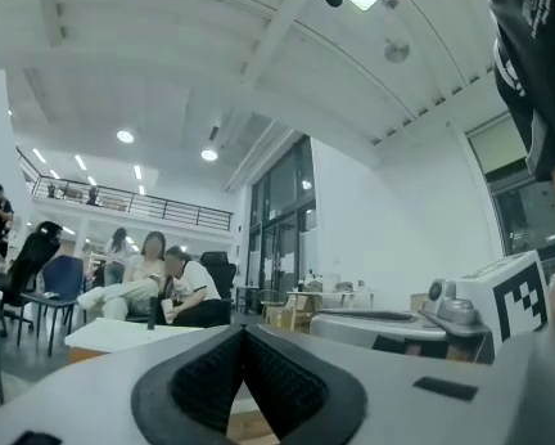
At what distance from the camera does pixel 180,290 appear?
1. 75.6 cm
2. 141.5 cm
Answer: 2
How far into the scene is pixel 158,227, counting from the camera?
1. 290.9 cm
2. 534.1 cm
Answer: 2
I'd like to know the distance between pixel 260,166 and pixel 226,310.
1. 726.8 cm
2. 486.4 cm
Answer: 2
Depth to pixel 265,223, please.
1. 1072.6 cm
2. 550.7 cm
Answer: 2
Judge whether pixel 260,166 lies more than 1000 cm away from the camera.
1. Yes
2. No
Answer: 2
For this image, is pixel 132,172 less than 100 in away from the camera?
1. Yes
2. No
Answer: 2
